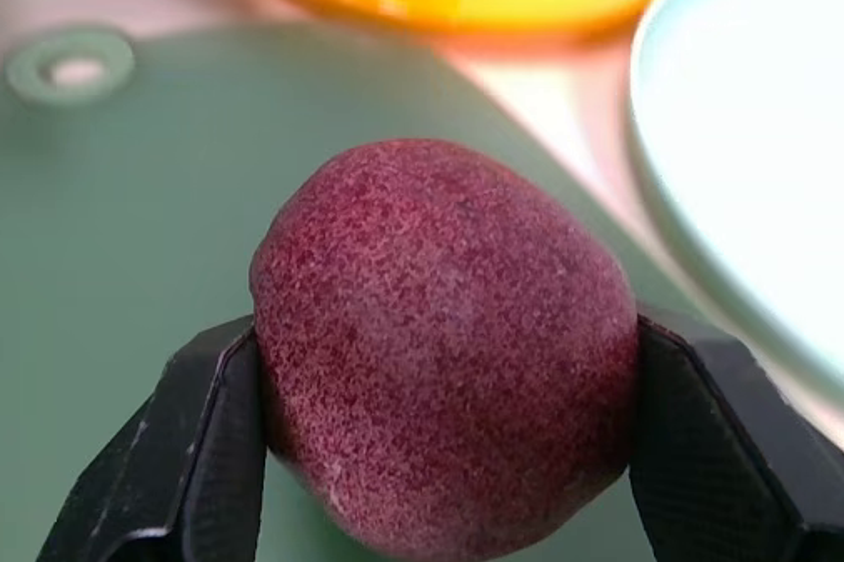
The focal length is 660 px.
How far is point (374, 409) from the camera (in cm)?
7.7
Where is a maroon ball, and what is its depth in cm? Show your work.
Pixel: (446, 324)
Endpoints: (268, 372), (635, 326)
Size in the image = sqrt((635 - 268)**2 + (372 - 326)**2) = 370 px
True size ~ 4.7 cm
Distance = focal length * true size / size in the image = 660 * 4.7 / 370 = 8.4 cm
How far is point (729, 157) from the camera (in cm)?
19.7
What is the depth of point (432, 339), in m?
0.08
